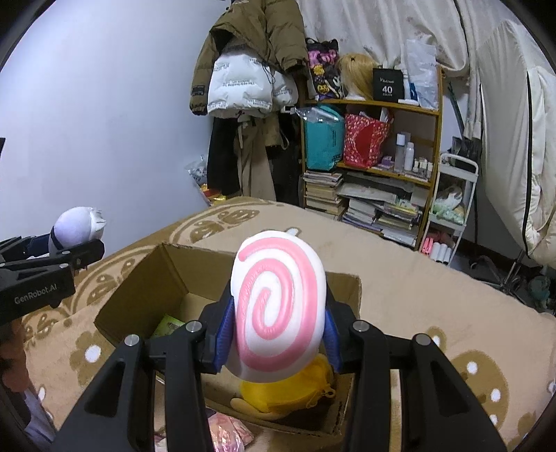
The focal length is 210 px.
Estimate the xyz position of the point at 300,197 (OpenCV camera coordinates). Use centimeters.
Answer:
(13.1, -19.4, 122.6)

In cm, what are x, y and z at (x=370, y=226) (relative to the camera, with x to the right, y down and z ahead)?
(49.0, -2.5, 105.7)

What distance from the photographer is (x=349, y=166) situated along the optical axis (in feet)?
3.20

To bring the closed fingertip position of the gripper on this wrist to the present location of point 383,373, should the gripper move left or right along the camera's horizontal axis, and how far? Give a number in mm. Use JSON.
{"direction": "right", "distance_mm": 30}

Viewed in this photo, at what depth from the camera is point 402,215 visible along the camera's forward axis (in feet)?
3.04

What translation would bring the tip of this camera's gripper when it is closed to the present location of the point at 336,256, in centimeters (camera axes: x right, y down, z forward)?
(10.9, 1.2, 26.2)

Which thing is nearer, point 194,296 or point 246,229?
point 194,296

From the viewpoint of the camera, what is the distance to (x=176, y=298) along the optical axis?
0.955 feet

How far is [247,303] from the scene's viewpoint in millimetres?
97

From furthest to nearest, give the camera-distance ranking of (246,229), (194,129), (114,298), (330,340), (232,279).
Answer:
(194,129) → (246,229) → (114,298) → (232,279) → (330,340)

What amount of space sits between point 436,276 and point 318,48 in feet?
3.36

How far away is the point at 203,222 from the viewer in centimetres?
55.2

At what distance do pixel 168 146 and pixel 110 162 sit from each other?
36.3cm

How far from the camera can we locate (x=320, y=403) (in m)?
0.14

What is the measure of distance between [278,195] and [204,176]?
449mm

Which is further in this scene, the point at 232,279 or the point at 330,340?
the point at 232,279

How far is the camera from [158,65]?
2.634 ft

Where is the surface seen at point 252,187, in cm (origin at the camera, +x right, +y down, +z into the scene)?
(-14.9, -25.3, 124.5)

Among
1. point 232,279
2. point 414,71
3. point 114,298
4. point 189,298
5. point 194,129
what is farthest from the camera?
point 194,129

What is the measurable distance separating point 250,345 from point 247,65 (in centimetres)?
98.2

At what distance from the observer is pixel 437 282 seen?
12.08 inches

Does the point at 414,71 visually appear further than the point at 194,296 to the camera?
Yes

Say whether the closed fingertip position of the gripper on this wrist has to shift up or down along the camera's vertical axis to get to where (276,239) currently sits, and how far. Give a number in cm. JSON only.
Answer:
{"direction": "up", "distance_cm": 3.2}

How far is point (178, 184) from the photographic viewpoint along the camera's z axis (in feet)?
3.93

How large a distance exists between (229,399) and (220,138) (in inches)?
44.39

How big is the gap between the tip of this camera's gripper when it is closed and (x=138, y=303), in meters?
0.20

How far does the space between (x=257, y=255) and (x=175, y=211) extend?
130.4 centimetres
